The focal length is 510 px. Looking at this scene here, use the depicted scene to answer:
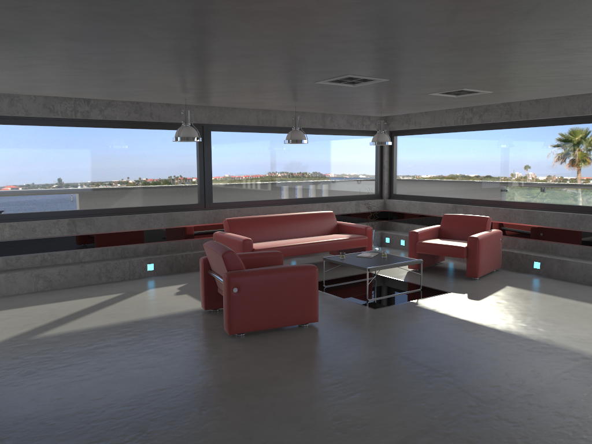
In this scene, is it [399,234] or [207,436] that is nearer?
[207,436]

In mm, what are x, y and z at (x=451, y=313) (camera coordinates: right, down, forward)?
(1842, 1077, 6061)

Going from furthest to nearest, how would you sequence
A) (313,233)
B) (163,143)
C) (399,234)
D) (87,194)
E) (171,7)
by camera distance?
(399,234), (313,233), (163,143), (87,194), (171,7)

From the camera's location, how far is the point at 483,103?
300 inches

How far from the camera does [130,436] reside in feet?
11.0

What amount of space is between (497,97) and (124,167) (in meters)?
5.71

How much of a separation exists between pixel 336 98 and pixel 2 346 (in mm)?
4891

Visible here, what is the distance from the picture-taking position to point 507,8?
9.59ft

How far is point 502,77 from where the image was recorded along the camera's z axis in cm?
533

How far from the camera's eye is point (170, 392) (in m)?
4.01

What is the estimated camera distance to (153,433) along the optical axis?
340 cm

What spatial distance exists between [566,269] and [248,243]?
188 inches

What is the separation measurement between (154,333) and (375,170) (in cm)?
711

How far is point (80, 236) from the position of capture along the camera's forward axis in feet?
25.6

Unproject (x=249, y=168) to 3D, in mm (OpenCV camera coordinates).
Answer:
(-863, -992, 9512)

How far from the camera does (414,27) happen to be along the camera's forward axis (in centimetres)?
332

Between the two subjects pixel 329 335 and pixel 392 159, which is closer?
pixel 329 335

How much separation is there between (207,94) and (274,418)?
13.9 ft

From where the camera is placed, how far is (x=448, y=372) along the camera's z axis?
4.36 m

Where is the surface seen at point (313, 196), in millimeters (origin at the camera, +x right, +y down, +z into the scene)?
(358, -510, 10403)

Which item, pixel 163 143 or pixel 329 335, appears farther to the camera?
pixel 163 143

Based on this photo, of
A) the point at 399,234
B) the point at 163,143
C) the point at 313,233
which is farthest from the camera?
the point at 399,234

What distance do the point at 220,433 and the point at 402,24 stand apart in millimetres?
2902
